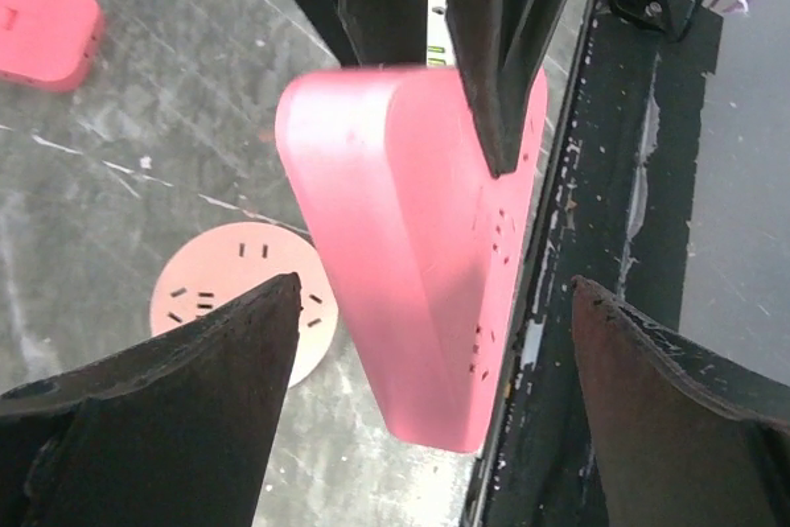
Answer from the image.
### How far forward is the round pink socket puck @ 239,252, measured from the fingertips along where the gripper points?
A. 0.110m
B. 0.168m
A.

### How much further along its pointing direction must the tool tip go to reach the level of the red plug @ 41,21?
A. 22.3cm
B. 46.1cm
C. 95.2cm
A.

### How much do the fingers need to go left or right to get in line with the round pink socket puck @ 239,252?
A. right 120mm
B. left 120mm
B.

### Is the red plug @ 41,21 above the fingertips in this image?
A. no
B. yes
B.

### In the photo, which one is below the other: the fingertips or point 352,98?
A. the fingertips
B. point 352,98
A.

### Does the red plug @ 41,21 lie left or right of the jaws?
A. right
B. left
B.

